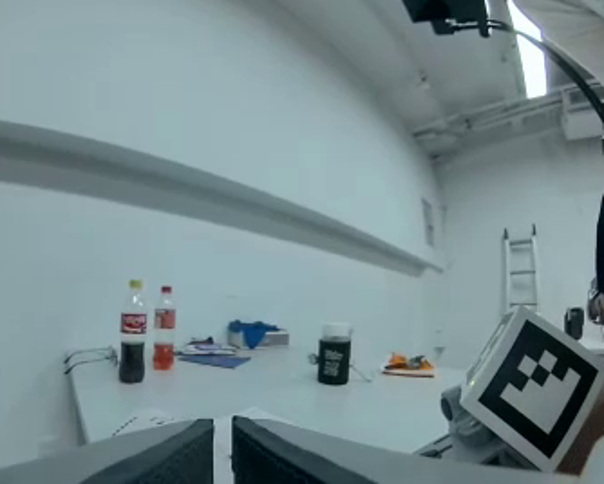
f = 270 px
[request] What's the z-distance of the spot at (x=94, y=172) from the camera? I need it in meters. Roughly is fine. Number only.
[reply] 0.89
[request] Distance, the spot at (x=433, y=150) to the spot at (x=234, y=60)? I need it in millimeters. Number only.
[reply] 3336
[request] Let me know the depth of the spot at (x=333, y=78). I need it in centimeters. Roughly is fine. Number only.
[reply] 226
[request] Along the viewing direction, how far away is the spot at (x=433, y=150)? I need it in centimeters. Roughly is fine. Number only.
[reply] 392
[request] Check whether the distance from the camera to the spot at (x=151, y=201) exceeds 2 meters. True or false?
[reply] false
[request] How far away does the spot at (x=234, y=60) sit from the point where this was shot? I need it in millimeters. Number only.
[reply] 1429
